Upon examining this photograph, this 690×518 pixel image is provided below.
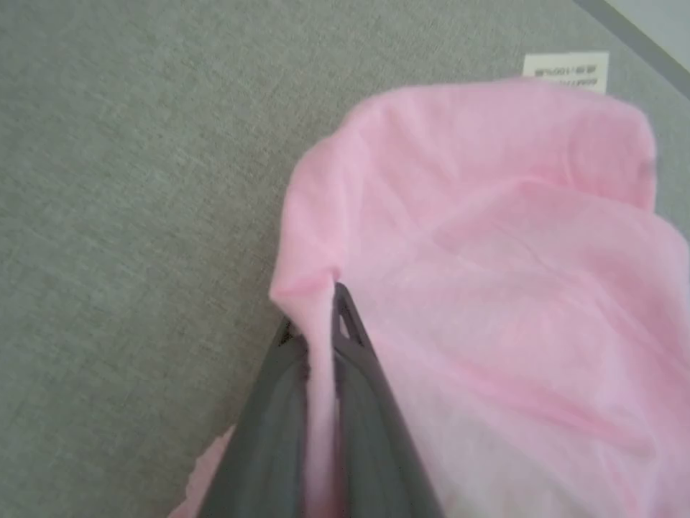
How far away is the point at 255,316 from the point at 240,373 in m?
0.018

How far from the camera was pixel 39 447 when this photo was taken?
0.090 m

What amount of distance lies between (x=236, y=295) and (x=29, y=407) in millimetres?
66

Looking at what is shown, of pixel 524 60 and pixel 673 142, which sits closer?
pixel 524 60

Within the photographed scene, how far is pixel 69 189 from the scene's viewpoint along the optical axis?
0.332ft

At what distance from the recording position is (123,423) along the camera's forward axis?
0.319 ft

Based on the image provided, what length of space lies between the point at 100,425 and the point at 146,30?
0.133m

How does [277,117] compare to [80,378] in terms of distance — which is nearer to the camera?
[80,378]

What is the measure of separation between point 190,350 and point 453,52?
17.0cm

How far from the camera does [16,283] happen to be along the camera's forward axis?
9.3 centimetres

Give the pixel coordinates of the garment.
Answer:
(494,244)

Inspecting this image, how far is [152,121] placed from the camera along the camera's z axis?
0.372ft

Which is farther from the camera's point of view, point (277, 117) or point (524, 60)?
point (524, 60)

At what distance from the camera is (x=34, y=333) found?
3.66 inches

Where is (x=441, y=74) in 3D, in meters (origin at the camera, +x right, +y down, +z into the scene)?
(0.043, -0.082, 0.162)

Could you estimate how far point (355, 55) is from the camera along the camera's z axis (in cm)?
14.8

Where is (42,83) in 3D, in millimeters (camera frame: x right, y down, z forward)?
(-98, -58, 104)

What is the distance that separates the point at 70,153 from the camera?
10.3cm
